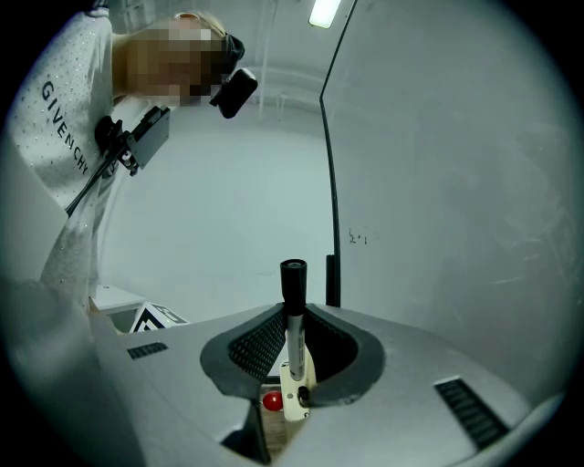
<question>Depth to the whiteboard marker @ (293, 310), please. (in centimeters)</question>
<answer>9.9</answer>
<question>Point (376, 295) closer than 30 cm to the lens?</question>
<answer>Yes</answer>
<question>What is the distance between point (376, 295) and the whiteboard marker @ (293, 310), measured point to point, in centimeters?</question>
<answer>11.8</answer>
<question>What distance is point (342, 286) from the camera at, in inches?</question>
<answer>9.1</answer>
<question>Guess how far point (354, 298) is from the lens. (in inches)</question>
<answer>7.6</answer>
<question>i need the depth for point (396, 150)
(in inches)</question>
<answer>4.9</answer>
